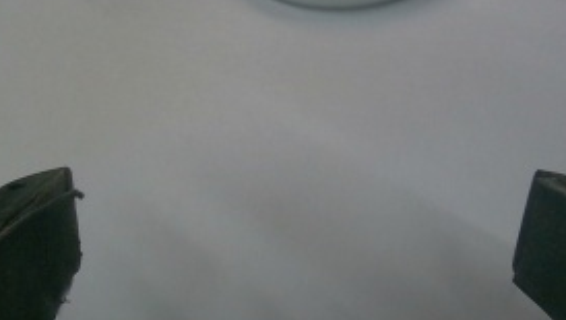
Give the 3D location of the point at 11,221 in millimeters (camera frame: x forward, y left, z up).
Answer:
(67, 42, -10)

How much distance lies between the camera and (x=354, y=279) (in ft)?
0.46

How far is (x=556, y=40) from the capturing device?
0.20 metres

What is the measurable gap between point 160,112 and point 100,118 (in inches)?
1.02

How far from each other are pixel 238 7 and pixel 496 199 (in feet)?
0.49

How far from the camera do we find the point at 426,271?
14.2 centimetres

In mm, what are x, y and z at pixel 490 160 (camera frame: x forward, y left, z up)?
(166, -74, 0)

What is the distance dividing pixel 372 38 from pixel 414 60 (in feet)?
0.08

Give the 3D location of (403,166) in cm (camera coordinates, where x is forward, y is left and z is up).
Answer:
(16.6, -4.3, -0.2)

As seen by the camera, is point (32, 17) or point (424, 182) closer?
point (424, 182)

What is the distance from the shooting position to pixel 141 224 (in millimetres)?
155

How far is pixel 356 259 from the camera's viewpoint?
0.14 m

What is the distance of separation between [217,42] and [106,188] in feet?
0.30

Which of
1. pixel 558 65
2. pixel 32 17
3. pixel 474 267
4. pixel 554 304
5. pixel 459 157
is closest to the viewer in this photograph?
pixel 554 304

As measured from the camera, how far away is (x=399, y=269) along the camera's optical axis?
0.14 meters

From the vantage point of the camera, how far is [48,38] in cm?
22.2

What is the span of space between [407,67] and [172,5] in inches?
4.93

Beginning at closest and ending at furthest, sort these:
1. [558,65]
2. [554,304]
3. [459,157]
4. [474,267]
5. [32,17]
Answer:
[554,304] → [474,267] → [459,157] → [558,65] → [32,17]

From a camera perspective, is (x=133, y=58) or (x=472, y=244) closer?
(x=472, y=244)

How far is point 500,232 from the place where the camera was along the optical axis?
0.15 metres

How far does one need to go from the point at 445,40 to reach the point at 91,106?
0.16 m

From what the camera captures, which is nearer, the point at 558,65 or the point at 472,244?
the point at 472,244

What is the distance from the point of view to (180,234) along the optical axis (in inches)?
5.98
